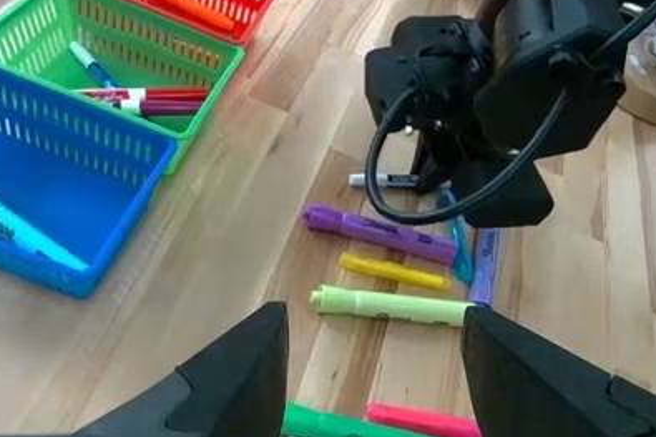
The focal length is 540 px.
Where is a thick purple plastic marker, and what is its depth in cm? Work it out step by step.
Location: (424, 245)
Opposite edges: (305, 213), (454, 253)
Size in pixels = sqrt((454 - 305)^2 + (253 - 213)^2) = 154 px
True size ≈ 11.9 cm
Depth = focal length * true size / size in pixels = 540 * 11.9 / 154 = 41.7 cm
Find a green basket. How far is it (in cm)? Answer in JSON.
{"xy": [155, 54], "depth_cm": 42.7}
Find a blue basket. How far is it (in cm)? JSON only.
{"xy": [62, 160], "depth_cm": 37.1}
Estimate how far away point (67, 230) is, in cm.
34.7
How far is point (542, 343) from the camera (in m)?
0.087
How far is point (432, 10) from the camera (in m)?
0.638
